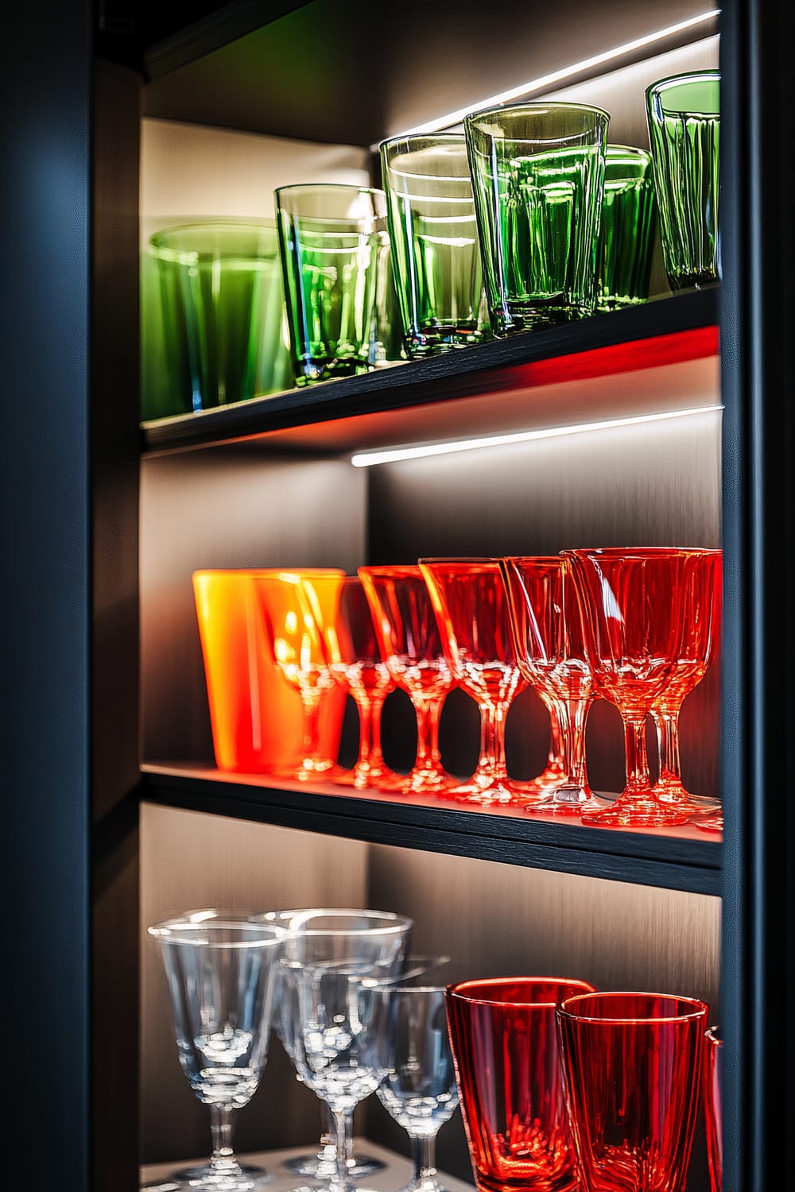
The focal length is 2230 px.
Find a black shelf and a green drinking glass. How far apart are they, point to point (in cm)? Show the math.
Black shelf: at (446, 826), depth ≈ 118.4 cm
Green drinking glass: at (537, 210), depth ≈ 116.9 cm
Gap in the image plane ≈ 32.9 cm
Depth gap = 118.4 − 116.9 = 1.5 cm
Total distance = √(gap in the image plane² + depth gap²) = √(32.9² + 1.5²) = 32.9 cm
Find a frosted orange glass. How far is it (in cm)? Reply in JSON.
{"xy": [255, 675], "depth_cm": 147.7}
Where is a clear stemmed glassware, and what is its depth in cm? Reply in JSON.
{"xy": [634, 655], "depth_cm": 113.2}
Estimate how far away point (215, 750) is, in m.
1.48
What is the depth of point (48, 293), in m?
1.45
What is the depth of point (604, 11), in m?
1.28
